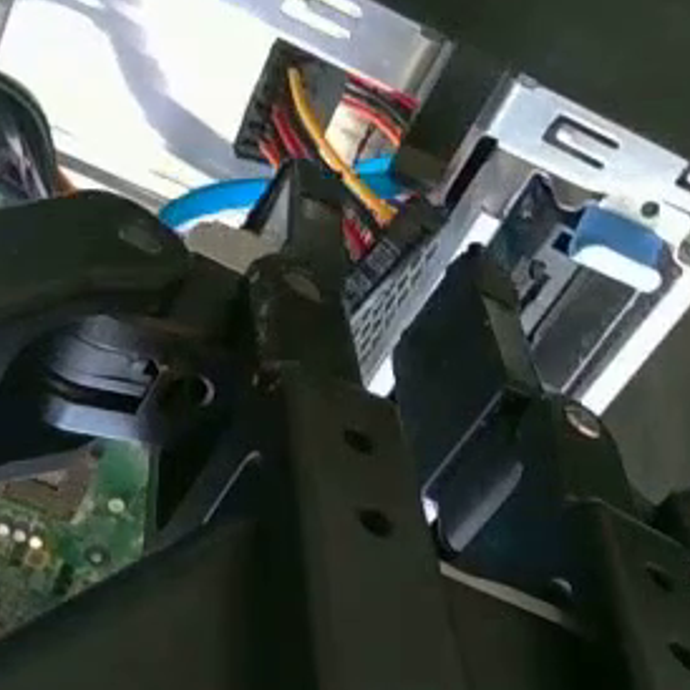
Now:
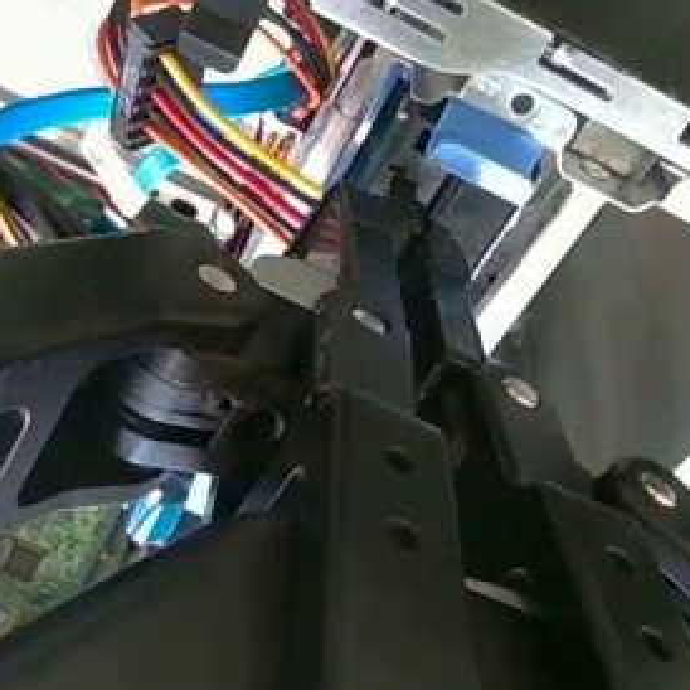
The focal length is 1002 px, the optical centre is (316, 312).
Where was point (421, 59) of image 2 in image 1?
[581, 181]
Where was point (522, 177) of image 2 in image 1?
[645, 266]
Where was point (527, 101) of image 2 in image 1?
[654, 208]
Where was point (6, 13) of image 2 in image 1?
[99, 101]
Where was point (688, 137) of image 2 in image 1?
out of view
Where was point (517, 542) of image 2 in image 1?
on the gripper
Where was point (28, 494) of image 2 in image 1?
on the gripper
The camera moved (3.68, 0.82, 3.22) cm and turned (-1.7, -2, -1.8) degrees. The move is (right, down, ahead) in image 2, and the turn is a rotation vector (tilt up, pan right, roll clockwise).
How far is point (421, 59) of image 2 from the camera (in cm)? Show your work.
Same point in image 1: (581, 181)
Lens distortion: small
Without the rotation = (581, 181) rotated by (1.7, 2, 1.8) degrees = (625, 158)
Parallax in x = 625 − 421 = 204 px
Pixels from centre = 625 − 316 = 309 px
Depth = (focal length × move right − pixels from centre × move ahead) ÷ parallax = (1002 × 3.68 − 309 × 3.22) ÷ 204 = (3687.36 − 994.98) ÷ 204 = 2692.38 ÷ 204 = 13.2 cm
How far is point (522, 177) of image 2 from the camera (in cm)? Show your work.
Same point in image 1: (645, 266)
Lens distortion: small
Without the rotation = (645, 266) rotated by (1.7, 2, 1.8) degrees = (687, 246)
Parallax in x = 687 − 522 = 165 px
Pixels from centre = 687 − 316 = 371 px
Depth = (focal length × move right − pixels from centre × move ahead) ÷ parallax = (1002 × 3.68 − 371 × 3.22) ÷ 165 = (3687.36 − 1194.62) ÷ 165 = 2492.74 ÷ 165 = 15.1 cm
